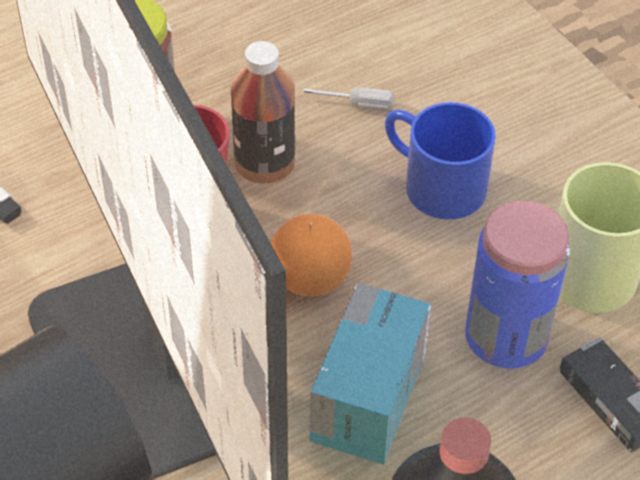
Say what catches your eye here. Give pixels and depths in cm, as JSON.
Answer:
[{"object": "screwdriver", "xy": [364, 97], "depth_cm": 146.1}, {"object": "bottle", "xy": [263, 117], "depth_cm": 133.8}]

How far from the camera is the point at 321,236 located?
1282 mm

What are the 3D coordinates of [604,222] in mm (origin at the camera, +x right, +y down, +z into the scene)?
(264, -16, 1341)

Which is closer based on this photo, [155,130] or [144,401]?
[155,130]

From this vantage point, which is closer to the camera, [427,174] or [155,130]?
[155,130]

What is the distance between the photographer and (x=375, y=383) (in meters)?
1.17

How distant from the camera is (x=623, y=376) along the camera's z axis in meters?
1.25

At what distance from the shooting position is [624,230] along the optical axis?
133.4 cm

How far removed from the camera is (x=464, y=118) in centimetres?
138.1

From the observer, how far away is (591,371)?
125.0 cm

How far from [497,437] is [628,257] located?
0.19 m

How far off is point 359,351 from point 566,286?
227mm

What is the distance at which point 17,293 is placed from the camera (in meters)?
1.32

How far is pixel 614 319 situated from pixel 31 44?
1.906 ft

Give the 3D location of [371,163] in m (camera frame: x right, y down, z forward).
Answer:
(0.051, -0.076, 1.429)

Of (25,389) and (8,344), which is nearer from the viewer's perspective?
(25,389)

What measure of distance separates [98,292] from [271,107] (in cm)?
23.2

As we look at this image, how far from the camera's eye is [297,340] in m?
1.29
